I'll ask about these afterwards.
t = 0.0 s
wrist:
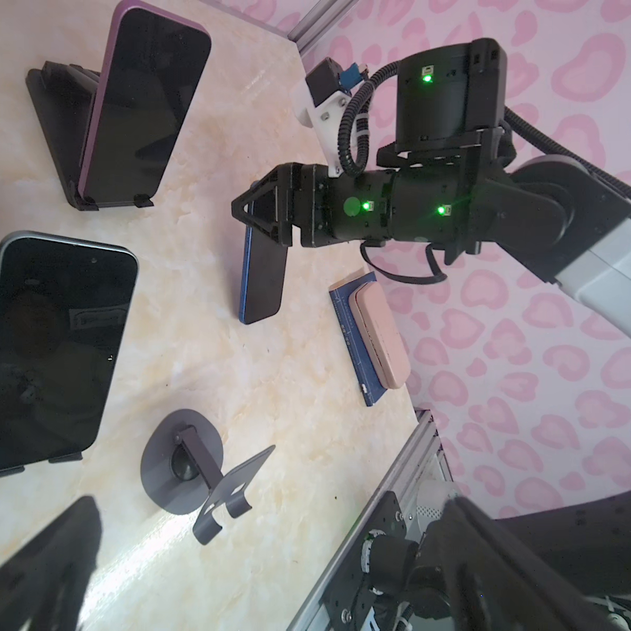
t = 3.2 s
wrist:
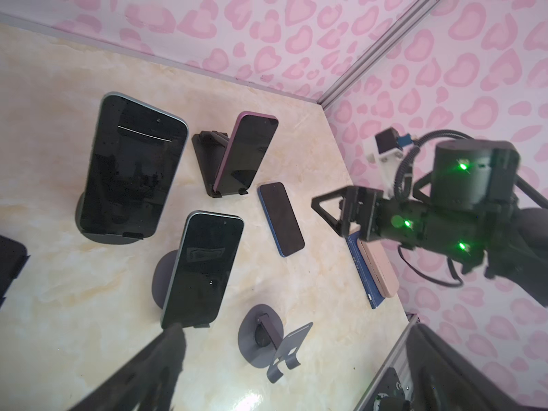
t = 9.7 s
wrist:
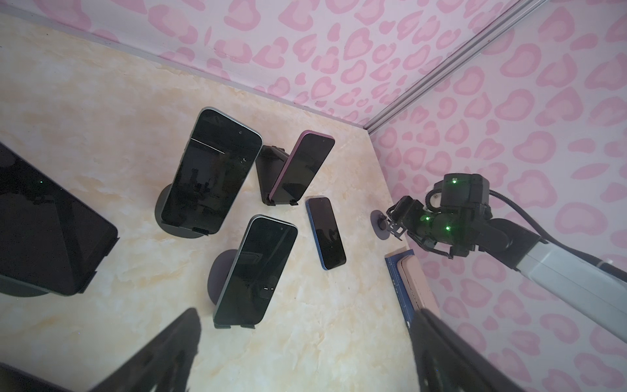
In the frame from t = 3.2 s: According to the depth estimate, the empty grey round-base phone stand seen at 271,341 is 0.348 m from the camera.
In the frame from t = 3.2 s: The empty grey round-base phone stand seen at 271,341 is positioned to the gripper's left.
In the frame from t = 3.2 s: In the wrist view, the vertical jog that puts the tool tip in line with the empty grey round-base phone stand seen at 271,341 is 0.241 m down.
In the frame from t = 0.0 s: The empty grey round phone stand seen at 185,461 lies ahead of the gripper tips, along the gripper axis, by 0.175 m.
